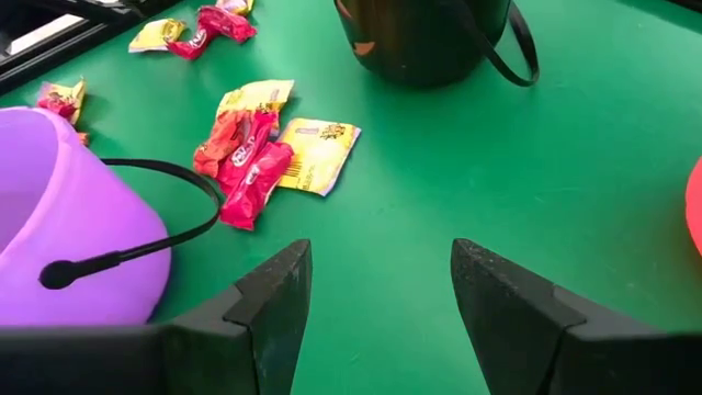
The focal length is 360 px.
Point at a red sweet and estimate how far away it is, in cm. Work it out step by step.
Pixel: (247, 199)
Endpoints: (233, 225), (279, 143)
Apparent span = √((279 − 233)² + (225 − 143)²) = 94 px
Actual span ≈ 8.2 cm
Distance from the camera = focal length × actual span / apparent span = 360 × 8.2 / 94 = 31.4 cm
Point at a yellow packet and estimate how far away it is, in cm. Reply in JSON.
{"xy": [320, 140], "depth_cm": 33.1}
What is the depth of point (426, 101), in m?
0.34
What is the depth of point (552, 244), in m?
0.24
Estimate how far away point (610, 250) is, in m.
0.23
